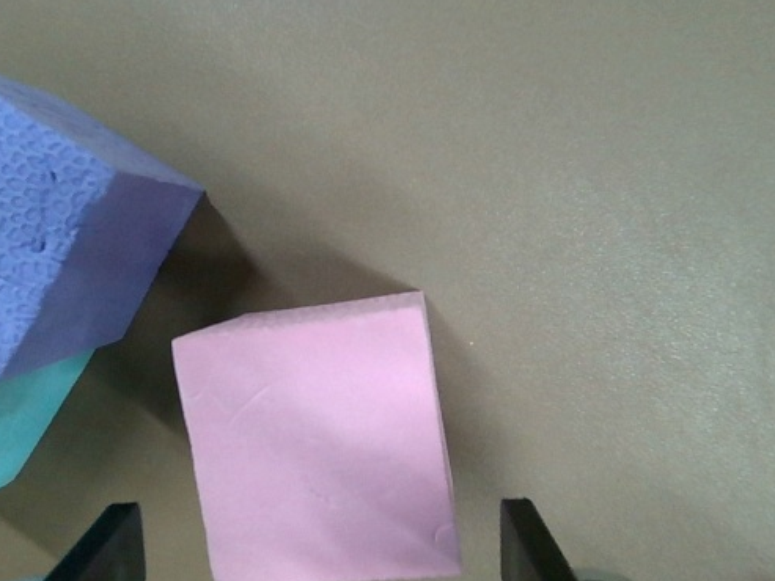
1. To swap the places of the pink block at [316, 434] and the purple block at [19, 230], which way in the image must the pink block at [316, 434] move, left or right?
left
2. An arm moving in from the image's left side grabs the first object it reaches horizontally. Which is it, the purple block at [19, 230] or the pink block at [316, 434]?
the purple block
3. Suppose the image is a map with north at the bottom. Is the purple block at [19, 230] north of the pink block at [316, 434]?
no
